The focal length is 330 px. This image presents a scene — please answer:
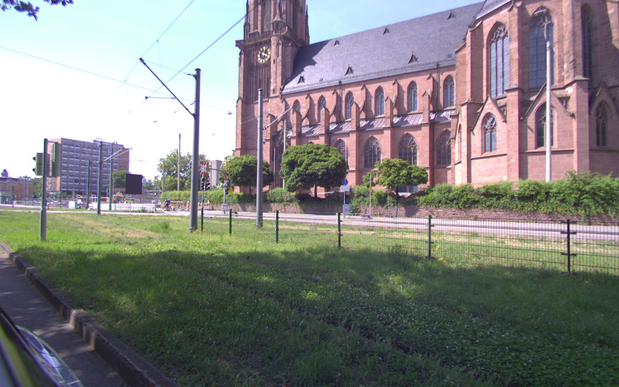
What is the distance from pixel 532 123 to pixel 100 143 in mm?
41311

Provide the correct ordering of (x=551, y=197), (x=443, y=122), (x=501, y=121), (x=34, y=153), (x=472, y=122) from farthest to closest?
(x=443, y=122) → (x=472, y=122) → (x=501, y=121) → (x=551, y=197) → (x=34, y=153)

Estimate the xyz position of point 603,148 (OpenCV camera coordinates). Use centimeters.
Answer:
(2506, -374, 2803)

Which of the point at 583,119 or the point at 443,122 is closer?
the point at 583,119

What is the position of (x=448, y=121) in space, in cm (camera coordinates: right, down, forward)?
(1804, -907, 4247)

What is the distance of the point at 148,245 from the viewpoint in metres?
9.93

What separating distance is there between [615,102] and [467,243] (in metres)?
28.4

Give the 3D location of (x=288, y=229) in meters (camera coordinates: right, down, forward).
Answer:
(-1.21, 1.99, 18.59)

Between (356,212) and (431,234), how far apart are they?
1878cm

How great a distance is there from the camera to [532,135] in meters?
29.5

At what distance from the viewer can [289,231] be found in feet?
52.1

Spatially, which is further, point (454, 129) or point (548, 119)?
point (454, 129)

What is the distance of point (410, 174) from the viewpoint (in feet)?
101

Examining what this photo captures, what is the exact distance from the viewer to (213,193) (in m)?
50.2

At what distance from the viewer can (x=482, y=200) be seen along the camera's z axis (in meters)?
26.5

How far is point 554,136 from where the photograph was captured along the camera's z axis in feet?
94.6

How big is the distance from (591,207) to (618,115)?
12336 mm

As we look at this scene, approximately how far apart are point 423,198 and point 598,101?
1674 centimetres

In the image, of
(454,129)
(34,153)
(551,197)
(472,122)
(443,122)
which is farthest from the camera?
(443,122)

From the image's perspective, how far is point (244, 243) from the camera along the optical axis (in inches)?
427

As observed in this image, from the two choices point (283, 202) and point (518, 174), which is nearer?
point (518, 174)

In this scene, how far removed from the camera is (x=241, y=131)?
63664mm

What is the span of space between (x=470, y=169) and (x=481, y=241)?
2384 cm
